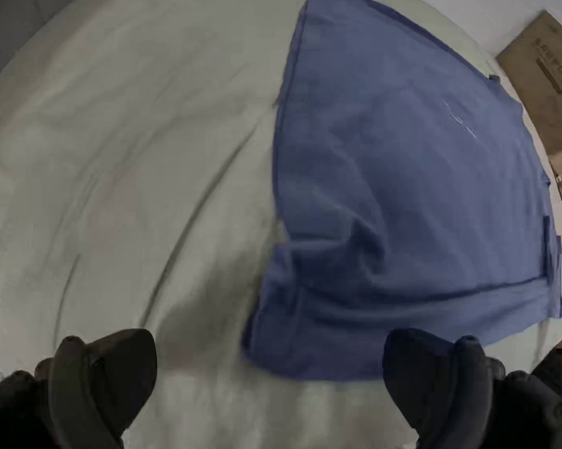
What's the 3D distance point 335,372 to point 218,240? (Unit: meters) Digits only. 0.106
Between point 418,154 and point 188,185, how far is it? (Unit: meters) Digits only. 0.179
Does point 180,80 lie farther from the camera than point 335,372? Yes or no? yes
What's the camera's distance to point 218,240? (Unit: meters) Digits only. 0.124
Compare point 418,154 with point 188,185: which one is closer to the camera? point 188,185
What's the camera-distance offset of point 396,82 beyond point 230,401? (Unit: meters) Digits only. 0.083
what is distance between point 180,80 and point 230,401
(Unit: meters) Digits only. 0.227
